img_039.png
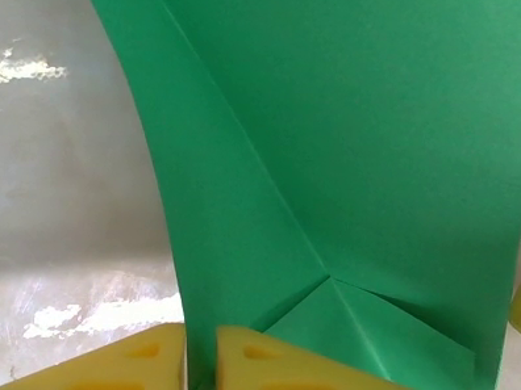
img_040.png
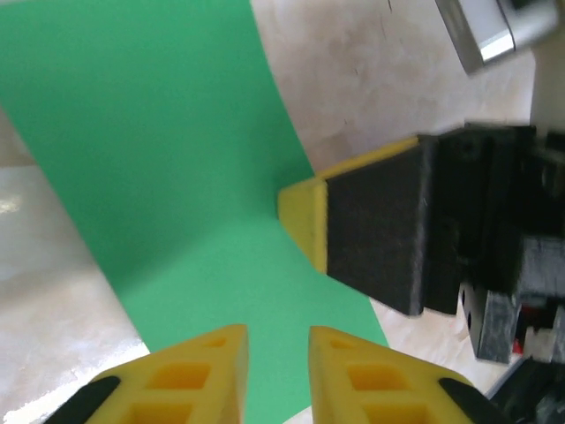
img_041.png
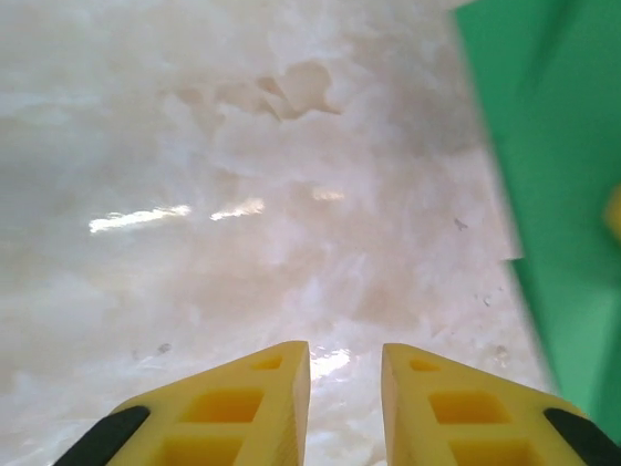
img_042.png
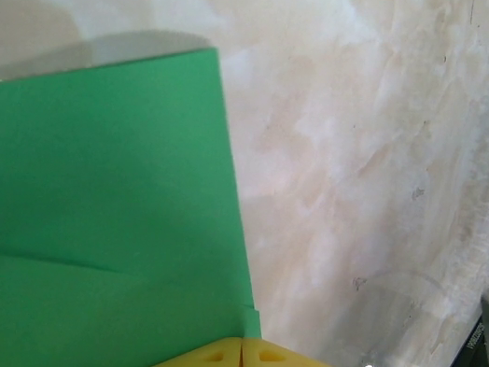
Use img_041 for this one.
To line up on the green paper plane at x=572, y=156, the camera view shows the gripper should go up.
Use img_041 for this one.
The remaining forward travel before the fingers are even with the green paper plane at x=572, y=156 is 59 mm.
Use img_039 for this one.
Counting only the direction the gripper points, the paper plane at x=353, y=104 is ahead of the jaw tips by 35 mm.
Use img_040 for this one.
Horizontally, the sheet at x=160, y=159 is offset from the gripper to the left.
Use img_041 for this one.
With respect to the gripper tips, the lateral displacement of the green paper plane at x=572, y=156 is 70 mm to the right.
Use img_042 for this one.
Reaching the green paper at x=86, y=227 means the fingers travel 25 mm to the left, 45 mm up and 17 mm back.
